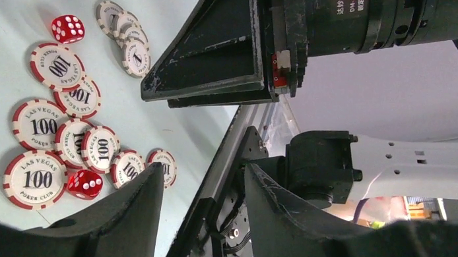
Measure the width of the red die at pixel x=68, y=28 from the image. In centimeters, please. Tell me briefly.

The width across the red die at pixel x=68, y=28 works out to 2.3 cm.

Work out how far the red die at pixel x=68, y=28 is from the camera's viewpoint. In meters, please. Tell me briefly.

The red die at pixel x=68, y=28 is at a depth of 0.217 m.

